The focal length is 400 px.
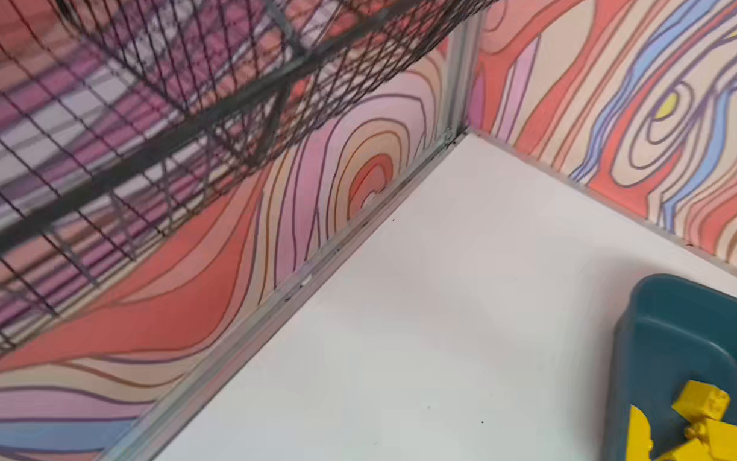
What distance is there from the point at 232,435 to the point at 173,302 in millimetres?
121

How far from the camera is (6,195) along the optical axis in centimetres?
26.4

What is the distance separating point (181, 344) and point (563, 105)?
20.82 inches

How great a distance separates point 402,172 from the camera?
627 mm

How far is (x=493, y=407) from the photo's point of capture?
1.184ft

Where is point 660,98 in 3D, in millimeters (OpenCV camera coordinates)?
(351, -150, 442)

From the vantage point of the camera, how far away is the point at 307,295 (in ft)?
1.484

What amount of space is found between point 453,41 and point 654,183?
32.9 centimetres

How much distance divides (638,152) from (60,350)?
62.3cm

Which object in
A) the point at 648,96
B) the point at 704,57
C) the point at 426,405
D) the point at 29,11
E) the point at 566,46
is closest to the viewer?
the point at 29,11

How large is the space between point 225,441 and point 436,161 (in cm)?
40.9

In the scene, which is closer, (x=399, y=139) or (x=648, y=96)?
(x=648, y=96)

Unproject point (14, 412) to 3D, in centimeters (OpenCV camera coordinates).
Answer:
(-24.1, 12.0, 32.4)

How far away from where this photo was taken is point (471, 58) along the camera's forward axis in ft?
1.881

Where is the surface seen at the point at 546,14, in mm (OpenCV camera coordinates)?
(224, -250, 488)

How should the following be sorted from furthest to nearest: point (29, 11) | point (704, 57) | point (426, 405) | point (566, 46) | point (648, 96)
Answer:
point (566, 46), point (648, 96), point (704, 57), point (426, 405), point (29, 11)

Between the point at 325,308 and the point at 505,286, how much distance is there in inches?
7.93

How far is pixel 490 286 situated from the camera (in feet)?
1.457

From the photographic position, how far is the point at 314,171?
46.3 centimetres

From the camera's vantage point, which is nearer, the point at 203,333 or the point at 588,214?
the point at 203,333

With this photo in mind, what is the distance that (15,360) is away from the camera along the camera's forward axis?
31.0 cm

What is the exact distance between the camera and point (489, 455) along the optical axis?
0.336 metres
